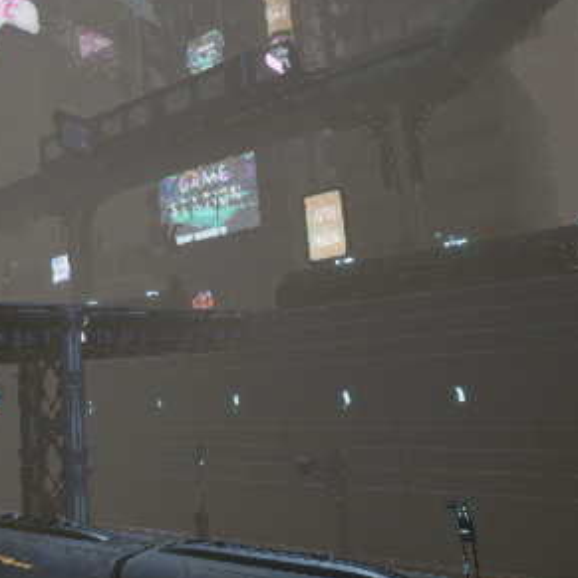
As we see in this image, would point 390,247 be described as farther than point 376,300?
Yes

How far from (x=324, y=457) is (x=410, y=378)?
5.44 m

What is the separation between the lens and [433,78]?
33803mm

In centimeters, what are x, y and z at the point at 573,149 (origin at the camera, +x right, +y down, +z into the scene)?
(3392, -1723, 8190)

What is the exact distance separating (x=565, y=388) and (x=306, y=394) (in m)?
11.8

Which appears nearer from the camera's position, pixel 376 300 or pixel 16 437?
pixel 376 300

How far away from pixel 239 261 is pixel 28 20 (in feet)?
138

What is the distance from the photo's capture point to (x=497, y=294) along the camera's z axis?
94.9 feet

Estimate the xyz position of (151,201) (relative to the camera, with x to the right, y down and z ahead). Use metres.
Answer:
(-12.03, -7.62, 53.41)

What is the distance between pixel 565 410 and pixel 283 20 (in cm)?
4513

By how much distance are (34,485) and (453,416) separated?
59.7 feet

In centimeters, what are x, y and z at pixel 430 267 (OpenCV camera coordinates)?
(641, -112, 3101)

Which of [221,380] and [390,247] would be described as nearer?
[221,380]

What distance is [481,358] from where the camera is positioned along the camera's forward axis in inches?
1148

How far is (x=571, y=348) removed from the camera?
2749cm

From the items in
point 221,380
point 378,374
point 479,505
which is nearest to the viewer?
point 479,505

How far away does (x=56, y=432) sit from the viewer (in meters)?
24.9

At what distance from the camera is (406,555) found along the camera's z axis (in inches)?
1208

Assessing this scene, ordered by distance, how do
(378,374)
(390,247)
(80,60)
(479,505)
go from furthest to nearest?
(80,60), (390,247), (378,374), (479,505)

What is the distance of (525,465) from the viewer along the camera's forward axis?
2819 centimetres

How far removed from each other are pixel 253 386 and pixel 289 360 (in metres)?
2.83

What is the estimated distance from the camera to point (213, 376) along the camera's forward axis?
36204 mm

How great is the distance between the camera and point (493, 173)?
4104 centimetres
